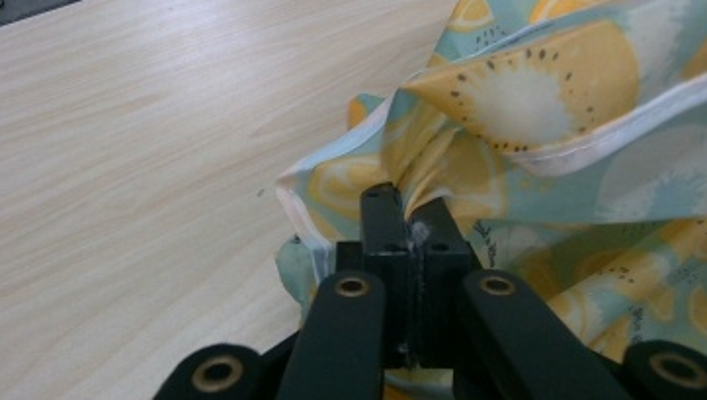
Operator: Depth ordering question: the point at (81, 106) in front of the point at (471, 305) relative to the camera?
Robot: No
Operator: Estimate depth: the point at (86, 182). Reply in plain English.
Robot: 22.9 cm, roughly.
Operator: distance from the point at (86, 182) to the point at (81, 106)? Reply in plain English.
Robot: About 5.6 cm, straight-line.
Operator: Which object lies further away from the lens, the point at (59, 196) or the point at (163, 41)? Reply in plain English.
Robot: The point at (163, 41), I'd say.
